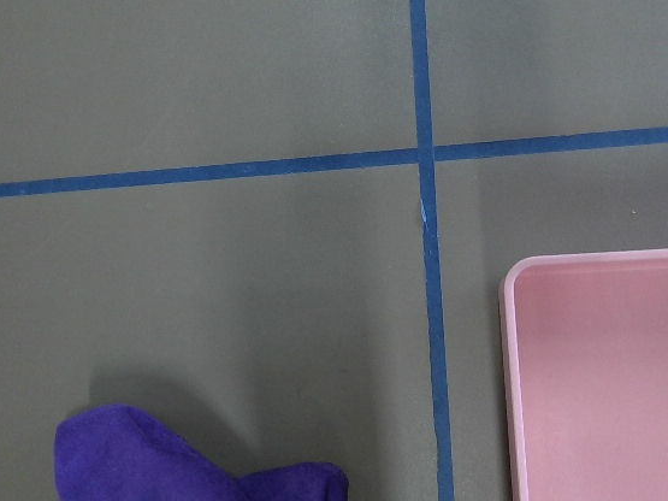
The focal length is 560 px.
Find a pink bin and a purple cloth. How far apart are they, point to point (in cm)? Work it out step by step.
Pink bin: at (626, 341), depth: about 34.7 cm
Purple cloth: at (131, 482), depth: about 33.1 cm
Difference across the image: about 31.3 cm
Depth difference = 34.7 - 33.1 = 1.6 cm
Straight-line distance = sqrt(difference across the image^2 + depth difference^2) = sqrt(31.3^2 + 1.6^2) = 31.3 cm
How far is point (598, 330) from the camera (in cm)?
35.0
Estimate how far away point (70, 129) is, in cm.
39.9
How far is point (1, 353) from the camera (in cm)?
40.2
